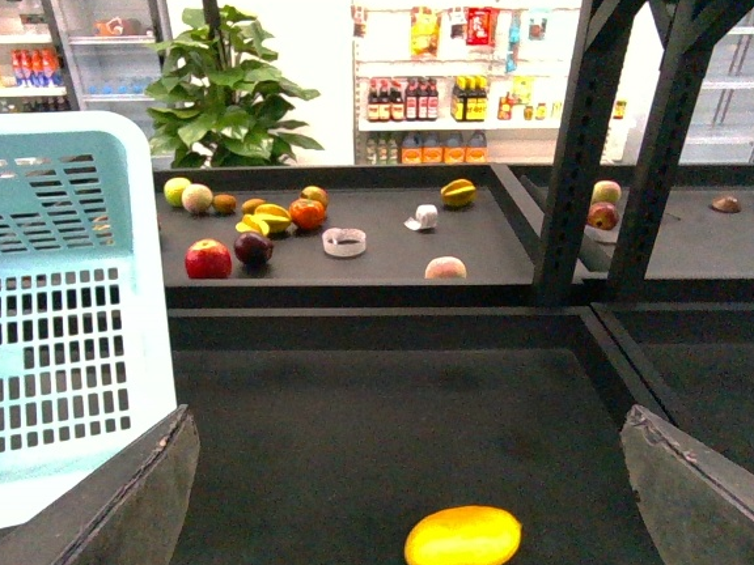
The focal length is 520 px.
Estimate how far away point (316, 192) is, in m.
1.37
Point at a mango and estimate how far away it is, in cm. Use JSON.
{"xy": [464, 540], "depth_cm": 52.5}
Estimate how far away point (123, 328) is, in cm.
51.6
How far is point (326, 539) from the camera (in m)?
0.57
